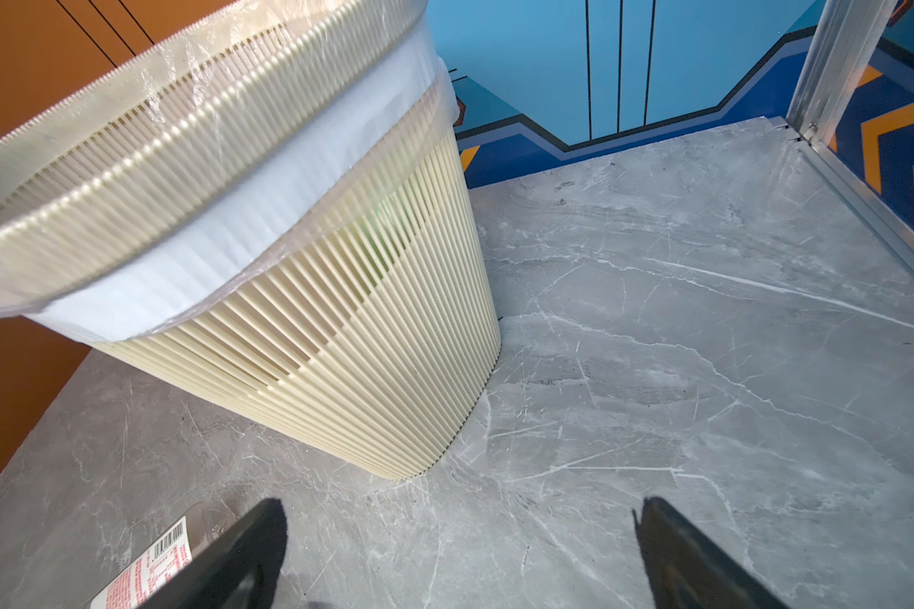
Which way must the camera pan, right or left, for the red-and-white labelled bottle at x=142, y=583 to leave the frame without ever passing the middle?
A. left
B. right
B. right
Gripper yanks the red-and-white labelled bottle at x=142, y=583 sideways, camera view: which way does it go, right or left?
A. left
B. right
B. right
